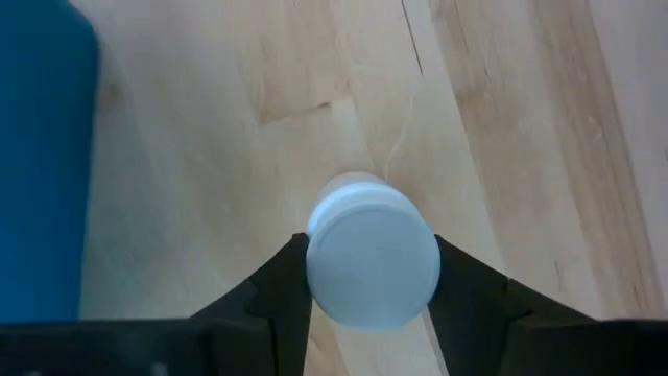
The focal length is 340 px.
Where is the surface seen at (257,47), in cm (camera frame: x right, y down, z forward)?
(-3.7, -6.8, 15.7)

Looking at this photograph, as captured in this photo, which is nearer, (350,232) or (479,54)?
(350,232)

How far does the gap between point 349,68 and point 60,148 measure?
0.125 meters

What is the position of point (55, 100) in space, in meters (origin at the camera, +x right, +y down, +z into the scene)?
(-0.103, -0.033, 0.122)

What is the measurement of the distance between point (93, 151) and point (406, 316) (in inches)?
6.06

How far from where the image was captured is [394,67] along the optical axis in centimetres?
16.4

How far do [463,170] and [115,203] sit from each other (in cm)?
17.0

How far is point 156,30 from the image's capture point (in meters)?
0.152

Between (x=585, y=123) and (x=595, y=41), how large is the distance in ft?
0.139

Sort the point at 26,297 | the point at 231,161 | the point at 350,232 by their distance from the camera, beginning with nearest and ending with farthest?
the point at 350,232, the point at 26,297, the point at 231,161

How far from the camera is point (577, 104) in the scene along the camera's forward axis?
0.176 meters

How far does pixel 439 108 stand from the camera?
0.168 meters

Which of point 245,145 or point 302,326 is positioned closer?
point 302,326

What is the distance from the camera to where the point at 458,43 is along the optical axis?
16.6 cm

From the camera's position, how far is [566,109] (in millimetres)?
175

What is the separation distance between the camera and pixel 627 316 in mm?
190

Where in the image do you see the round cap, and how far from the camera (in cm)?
[372, 256], 8.7 cm

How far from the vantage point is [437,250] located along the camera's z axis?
3.43 inches
